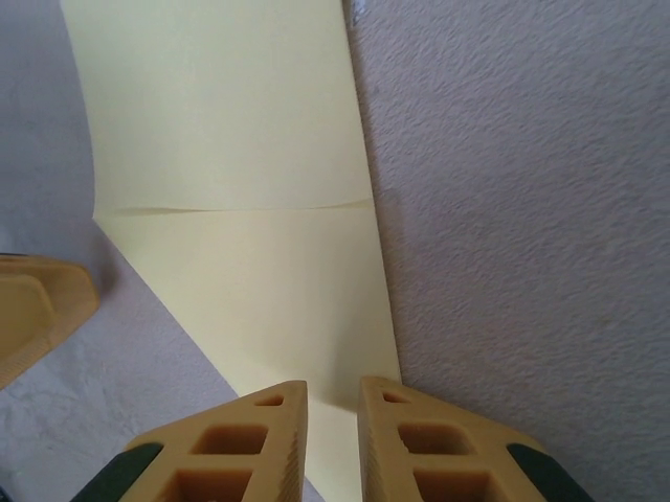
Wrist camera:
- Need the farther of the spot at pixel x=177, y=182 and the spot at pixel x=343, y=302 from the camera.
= spot at pixel x=177, y=182
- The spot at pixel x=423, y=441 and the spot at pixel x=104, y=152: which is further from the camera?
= spot at pixel x=104, y=152
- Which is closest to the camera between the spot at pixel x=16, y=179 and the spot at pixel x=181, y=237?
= spot at pixel x=181, y=237
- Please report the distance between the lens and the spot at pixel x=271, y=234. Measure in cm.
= 9.9
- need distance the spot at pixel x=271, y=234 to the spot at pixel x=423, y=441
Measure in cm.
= 5.5
